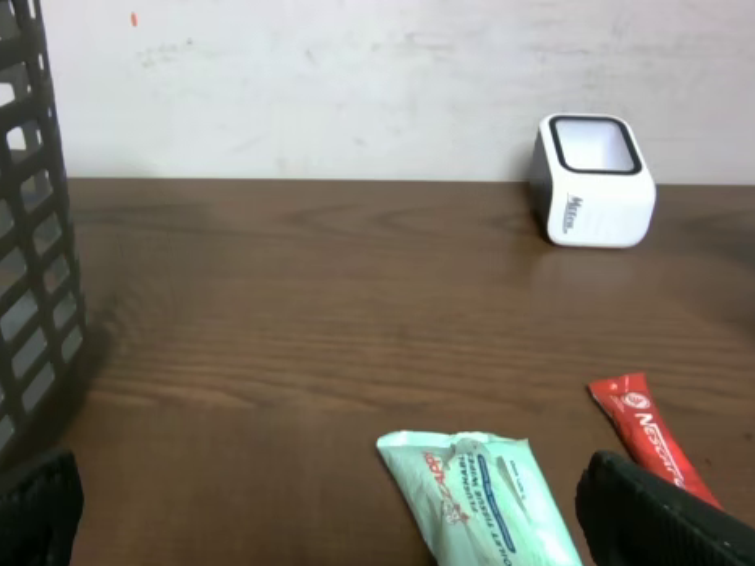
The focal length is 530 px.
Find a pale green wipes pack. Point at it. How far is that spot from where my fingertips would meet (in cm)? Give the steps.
Where the fingertips would meet: at (322, 479), depth ≈ 9.5 cm
Pale green wipes pack: at (485, 503), depth ≈ 23.4 cm
Forward = object depth - fingertip depth = 23.4 - 9.5 = 13.9 cm
Right of the fingertips ≈ 7.1 cm
Down from the fingertips ≈ 6.0 cm
Straight-line distance = √(forward² + right² + down²) = √(13.9² + 7.1² + 6.0²) = 16.7 cm
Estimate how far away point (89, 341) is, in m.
0.37
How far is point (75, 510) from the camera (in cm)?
10.0
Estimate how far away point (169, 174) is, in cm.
60.4
